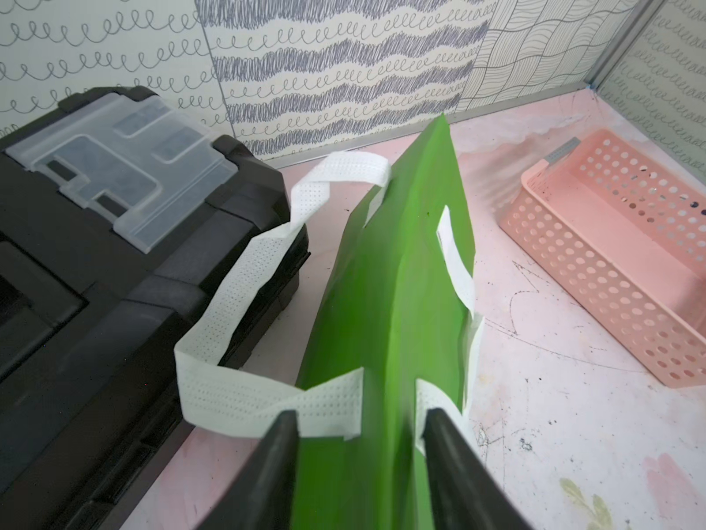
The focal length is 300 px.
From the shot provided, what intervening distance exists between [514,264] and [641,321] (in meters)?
0.14

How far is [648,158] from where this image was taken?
408 mm

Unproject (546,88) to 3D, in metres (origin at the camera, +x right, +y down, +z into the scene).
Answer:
(0.427, -0.366, 0.635)

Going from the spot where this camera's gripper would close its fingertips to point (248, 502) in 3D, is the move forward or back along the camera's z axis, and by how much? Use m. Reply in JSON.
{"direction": "back", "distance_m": 0.034}

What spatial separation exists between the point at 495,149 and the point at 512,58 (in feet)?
0.55

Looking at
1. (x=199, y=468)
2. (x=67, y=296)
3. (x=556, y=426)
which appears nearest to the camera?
(x=67, y=296)

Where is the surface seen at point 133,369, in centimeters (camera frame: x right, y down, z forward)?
(-12.3, 5.5, 17.2)

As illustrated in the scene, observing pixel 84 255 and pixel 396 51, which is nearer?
pixel 84 255

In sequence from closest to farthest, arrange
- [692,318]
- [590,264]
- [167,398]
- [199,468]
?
[167,398]
[199,468]
[590,264]
[692,318]

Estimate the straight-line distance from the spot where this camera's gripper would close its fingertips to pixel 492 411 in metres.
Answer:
0.29

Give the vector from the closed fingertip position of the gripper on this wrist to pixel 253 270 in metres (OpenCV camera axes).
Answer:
(-0.068, -0.045, 0.102)

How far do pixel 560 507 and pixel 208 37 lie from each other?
1.893ft

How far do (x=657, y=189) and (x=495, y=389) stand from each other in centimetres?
37.4

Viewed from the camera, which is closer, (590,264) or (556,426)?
(556,426)

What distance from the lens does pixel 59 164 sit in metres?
0.20

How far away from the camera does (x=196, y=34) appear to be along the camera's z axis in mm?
316

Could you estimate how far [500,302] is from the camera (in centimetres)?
38.1

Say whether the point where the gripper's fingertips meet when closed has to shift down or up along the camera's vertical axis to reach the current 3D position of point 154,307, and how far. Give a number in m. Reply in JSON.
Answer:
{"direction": "up", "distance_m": 0.026}

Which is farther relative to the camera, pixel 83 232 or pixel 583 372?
pixel 583 372

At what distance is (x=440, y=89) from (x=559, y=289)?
1.194 feet

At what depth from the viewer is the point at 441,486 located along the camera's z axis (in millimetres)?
79

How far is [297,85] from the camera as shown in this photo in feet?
1.33

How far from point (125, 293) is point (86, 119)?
14.3 cm

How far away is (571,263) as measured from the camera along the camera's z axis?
1.196ft

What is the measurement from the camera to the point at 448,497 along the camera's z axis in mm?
74

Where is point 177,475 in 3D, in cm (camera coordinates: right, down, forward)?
(-15.9, 17.9, 27.9)

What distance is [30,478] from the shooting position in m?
0.15
